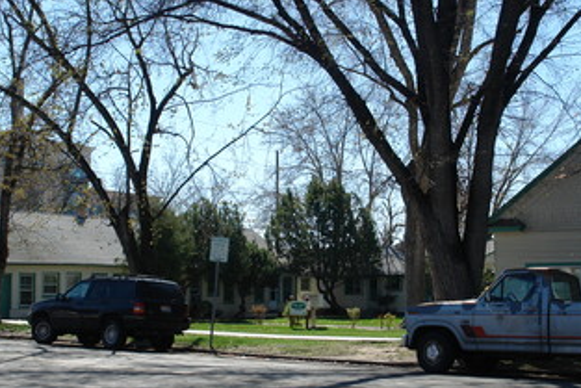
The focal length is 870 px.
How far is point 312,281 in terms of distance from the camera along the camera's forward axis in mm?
54022

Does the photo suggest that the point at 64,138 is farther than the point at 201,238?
No

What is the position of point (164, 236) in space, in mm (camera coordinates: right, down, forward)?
(-5417, 1854, 37503)

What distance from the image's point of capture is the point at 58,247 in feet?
142

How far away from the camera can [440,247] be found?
19171mm

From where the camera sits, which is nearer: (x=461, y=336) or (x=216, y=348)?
(x=461, y=336)

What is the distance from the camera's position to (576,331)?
1411cm

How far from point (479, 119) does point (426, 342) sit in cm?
598

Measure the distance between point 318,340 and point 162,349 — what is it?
4073mm

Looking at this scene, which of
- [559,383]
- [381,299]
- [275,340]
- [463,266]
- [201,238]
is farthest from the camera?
[381,299]

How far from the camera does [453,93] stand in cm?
2466

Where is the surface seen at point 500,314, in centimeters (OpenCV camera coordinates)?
(364, 209, 1488)

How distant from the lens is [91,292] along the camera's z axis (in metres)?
22.6

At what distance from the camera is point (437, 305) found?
51.6ft

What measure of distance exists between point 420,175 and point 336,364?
21.7 feet

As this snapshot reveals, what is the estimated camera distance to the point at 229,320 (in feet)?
136

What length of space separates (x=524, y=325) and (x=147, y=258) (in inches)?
647

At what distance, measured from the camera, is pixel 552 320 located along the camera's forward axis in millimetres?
14328

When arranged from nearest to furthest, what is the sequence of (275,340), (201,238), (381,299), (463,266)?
(463,266)
(275,340)
(201,238)
(381,299)

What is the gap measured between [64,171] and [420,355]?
1635 cm

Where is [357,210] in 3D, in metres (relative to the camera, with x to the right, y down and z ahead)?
(3.67, 0.93, 47.43)

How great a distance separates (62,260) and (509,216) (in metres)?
25.3

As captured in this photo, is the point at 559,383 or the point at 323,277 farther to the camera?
the point at 323,277
